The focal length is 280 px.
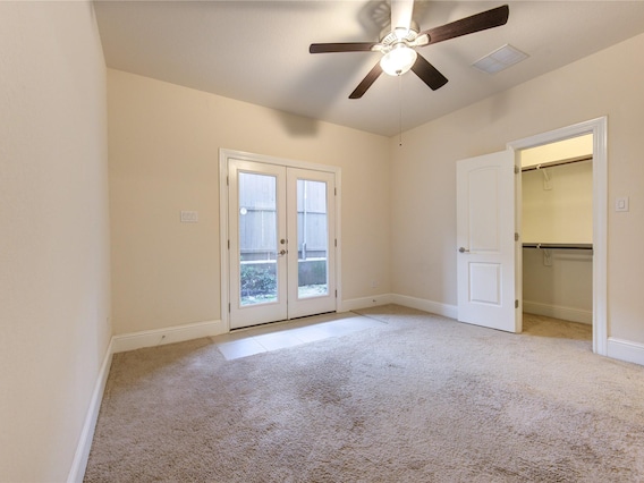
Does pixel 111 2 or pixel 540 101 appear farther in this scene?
pixel 540 101

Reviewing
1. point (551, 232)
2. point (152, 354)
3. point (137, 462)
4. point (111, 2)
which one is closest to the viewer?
point (137, 462)

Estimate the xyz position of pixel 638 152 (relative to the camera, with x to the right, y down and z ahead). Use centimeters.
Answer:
(267, -75, 254)

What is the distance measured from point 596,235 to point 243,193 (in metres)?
3.59

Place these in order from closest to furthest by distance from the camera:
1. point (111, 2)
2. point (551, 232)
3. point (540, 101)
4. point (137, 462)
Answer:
point (137, 462)
point (111, 2)
point (540, 101)
point (551, 232)

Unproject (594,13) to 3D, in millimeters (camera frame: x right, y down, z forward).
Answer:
(2026, -1709, 2224)

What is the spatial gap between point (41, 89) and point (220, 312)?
2.66 metres

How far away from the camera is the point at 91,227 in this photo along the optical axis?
1733mm

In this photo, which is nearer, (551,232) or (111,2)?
(111,2)

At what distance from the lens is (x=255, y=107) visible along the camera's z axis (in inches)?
135

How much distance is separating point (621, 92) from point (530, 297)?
2.68 m

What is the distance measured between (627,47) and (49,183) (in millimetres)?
4199

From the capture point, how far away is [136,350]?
2643mm

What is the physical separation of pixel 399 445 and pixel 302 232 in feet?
8.91

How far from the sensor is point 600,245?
2721 millimetres

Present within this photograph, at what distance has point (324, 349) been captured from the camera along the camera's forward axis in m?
2.75

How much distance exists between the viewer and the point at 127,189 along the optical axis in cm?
267

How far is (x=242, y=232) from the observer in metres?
3.36

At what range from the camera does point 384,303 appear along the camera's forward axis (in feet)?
15.3

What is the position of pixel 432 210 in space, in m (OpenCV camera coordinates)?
(1.57, -0.45, 4.15)

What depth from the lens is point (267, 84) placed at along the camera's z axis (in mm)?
2995

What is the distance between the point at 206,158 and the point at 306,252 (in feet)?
5.66

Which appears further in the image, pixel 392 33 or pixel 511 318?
pixel 511 318
